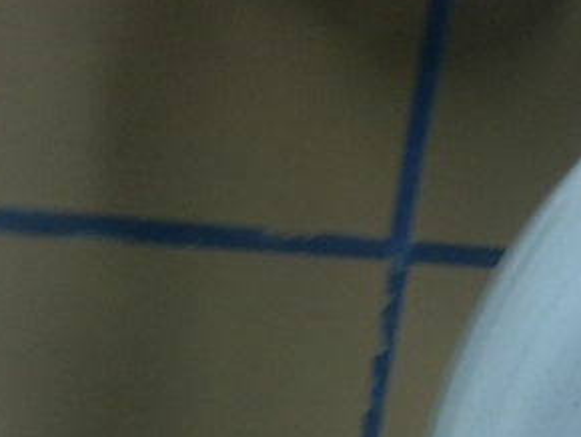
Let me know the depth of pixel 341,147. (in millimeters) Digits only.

384

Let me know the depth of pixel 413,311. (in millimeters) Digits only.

402

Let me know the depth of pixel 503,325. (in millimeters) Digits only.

198

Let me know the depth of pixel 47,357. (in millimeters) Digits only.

350

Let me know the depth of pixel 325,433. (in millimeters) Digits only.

392

